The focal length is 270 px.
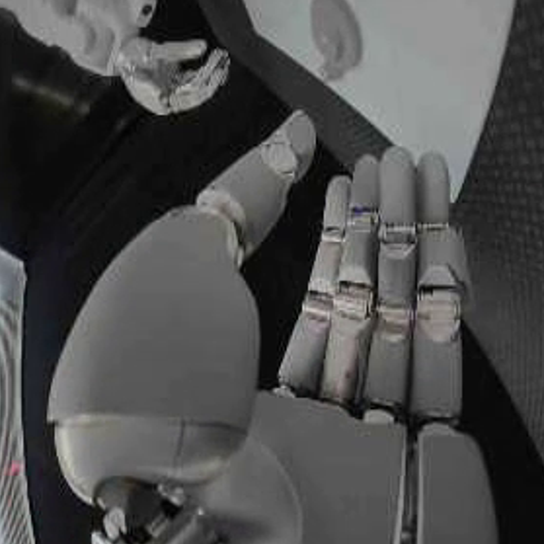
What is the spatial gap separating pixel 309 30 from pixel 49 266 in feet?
6.482

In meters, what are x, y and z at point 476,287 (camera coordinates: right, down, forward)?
(0.218, 0.018, 0.234)

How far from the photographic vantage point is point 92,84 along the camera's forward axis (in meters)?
1.051

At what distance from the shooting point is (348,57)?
200 mm

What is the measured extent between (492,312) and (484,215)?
104 millimetres

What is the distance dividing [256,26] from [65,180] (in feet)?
6.008

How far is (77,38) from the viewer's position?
18.6cm

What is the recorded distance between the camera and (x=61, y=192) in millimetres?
1523

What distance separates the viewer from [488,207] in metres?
0.164

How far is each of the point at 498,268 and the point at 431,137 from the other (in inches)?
4.33

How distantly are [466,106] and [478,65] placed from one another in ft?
0.094

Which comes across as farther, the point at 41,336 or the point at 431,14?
the point at 41,336

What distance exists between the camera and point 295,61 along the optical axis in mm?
341

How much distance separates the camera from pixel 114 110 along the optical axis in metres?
1.332

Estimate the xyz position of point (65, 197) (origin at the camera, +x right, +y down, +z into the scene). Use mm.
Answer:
(-1548, -413, 1581)

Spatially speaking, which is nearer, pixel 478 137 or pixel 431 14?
pixel 431 14

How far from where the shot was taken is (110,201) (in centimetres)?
132.2

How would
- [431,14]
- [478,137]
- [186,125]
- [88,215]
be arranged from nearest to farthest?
[431,14]
[478,137]
[186,125]
[88,215]

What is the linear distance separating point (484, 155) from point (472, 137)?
1.4 centimetres

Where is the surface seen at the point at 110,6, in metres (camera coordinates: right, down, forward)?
(-0.172, -0.221, 0.189)

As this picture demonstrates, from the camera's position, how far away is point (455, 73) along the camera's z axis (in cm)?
12.4

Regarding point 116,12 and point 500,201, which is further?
point 116,12

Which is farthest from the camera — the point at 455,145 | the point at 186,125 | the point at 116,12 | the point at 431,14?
the point at 186,125
